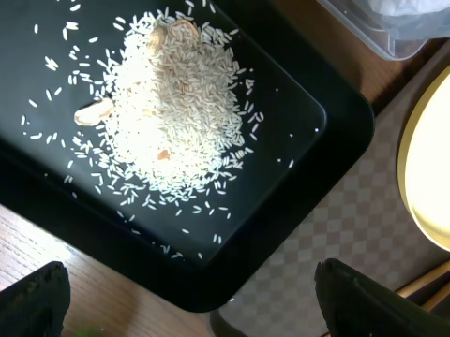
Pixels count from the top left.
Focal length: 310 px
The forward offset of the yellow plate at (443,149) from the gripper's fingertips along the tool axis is sixteen centimetres.
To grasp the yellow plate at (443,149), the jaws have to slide right.
